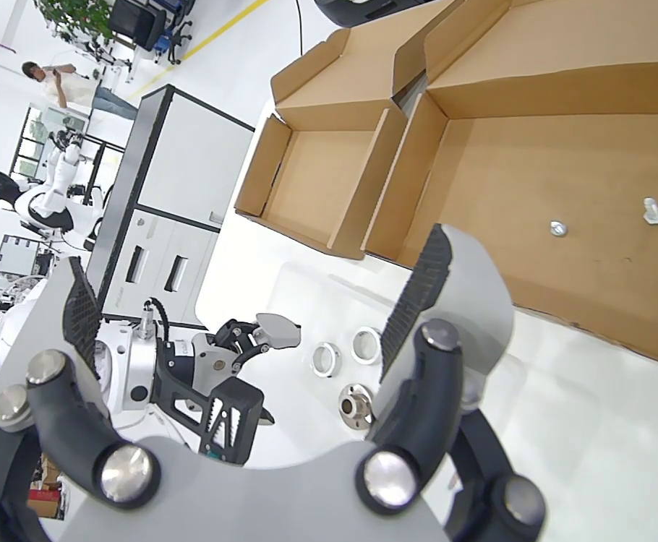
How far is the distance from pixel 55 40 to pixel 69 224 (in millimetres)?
4874

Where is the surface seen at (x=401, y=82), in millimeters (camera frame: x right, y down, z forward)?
(95, -254, 468)

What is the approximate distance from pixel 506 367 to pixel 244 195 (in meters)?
0.540

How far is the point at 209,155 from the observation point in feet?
3.342

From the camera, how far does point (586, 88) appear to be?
0.333 meters

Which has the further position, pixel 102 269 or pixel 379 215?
pixel 102 269

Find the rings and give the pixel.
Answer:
(325, 358)

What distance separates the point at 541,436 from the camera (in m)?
0.353

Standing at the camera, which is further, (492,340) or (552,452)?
(552,452)

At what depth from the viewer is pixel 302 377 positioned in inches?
22.25

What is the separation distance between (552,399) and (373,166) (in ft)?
1.052

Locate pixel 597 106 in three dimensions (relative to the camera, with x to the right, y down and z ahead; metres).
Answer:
(0.255, -0.155, 0.349)

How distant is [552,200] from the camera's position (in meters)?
0.378

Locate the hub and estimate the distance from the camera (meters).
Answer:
[355, 407], 0.461 meters

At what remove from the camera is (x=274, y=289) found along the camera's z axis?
2.164 feet

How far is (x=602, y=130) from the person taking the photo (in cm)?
35.6

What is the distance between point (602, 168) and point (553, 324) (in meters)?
0.155

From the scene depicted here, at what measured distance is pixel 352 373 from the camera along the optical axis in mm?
503

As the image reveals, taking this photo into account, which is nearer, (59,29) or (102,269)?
(102,269)
